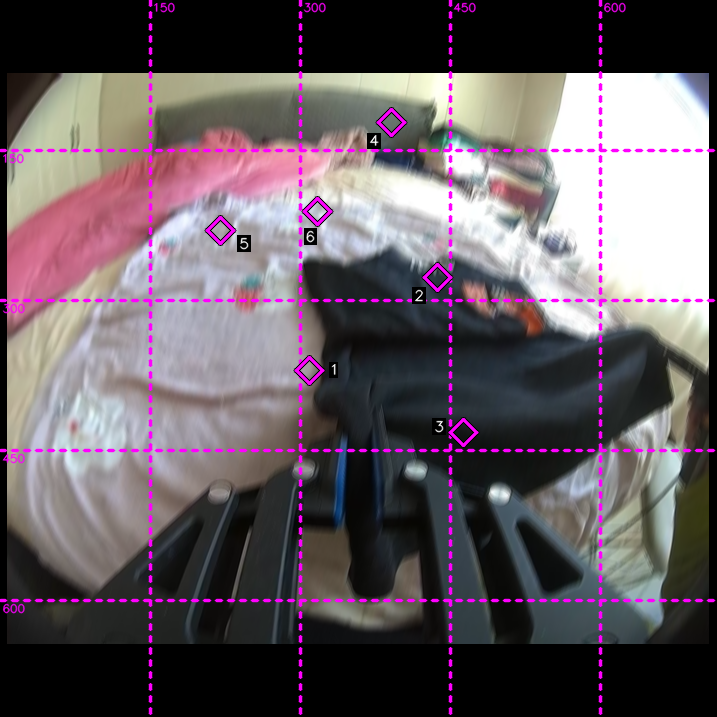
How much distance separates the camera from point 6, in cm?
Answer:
From where the picture was taken, point 6 is about 58.7 cm away.
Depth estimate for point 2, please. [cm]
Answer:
The range from the camera to point 2 is 41.2 cm.
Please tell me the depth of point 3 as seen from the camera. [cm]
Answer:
The camera depth at point 3 is 14.6 cm.
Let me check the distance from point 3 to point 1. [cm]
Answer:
A string stretched from point 3 to point 1 would measure 16.2 cm.
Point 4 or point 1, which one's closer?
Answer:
Of point 1 and point 4, the camera is closer to point 1.
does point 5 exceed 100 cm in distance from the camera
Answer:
No.
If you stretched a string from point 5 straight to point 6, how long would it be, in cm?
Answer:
The estimated distance from point 6 to point 5 is 23.7 cm.
